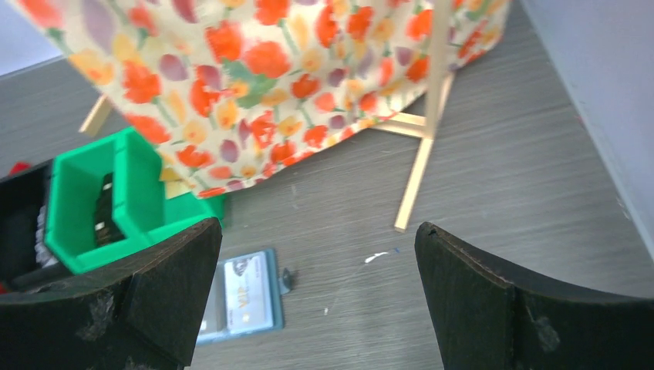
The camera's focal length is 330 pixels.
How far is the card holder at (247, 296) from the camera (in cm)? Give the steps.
Actual size: about 10.1 cm
Opposite edges: (233, 256), (249, 334)
Size in the image = sqrt((249 - 233)^2 + (334 - 256)^2) = 80 px
Depth = focal length * actual size / size in the image = 330 * 10.1 / 80 = 41.7 cm
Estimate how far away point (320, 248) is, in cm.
43.8
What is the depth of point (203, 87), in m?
0.291
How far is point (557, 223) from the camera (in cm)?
38.1
